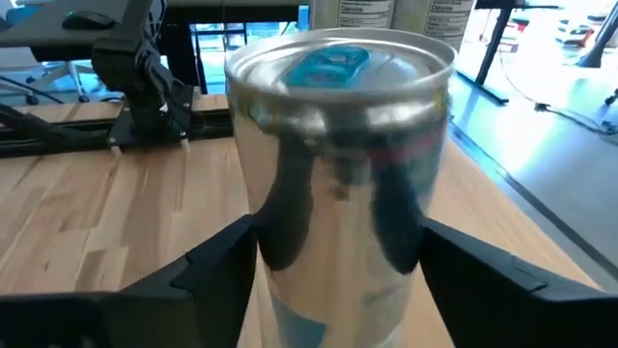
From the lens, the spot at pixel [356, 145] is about 6.5 cm away.
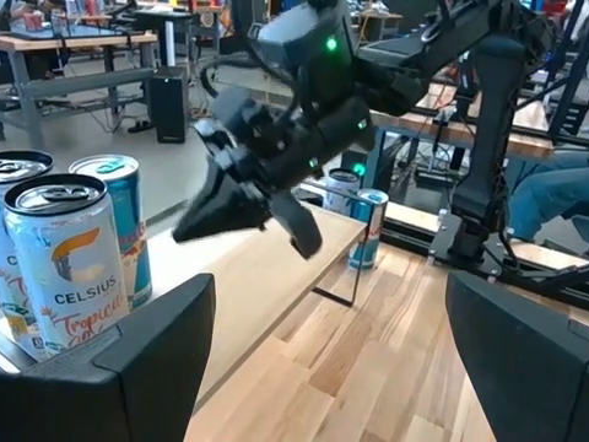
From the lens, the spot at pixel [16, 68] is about 276.9 cm away.
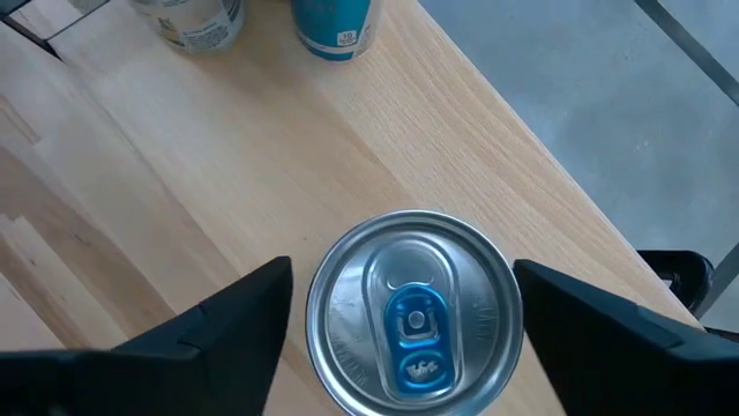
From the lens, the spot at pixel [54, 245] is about 34.2 cm away.
